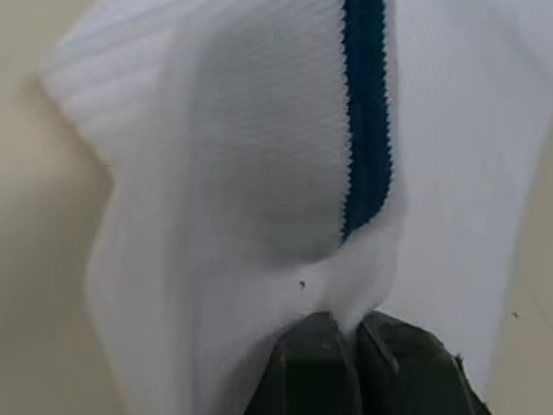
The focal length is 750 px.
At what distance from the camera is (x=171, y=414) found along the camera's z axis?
0.269ft

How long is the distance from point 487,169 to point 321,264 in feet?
0.122

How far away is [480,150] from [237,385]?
0.054 meters

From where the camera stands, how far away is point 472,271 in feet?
0.341

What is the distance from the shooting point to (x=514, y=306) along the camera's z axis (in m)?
0.132

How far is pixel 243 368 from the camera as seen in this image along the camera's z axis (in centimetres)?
8.2

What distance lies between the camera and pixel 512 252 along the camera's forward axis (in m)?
0.112

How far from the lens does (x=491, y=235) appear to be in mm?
109

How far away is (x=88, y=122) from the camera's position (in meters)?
0.098

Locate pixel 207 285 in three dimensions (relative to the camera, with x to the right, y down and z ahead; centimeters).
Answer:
(-0.8, 0.9, 8.5)

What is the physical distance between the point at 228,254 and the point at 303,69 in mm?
26

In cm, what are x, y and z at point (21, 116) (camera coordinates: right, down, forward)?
(-3.6, -1.3, 10.6)

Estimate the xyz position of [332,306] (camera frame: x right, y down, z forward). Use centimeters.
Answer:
(0.7, 1.2, 8.7)

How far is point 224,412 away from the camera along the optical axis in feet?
0.265

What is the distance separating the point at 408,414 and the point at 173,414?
2.8 cm

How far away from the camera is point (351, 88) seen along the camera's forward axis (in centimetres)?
9.8
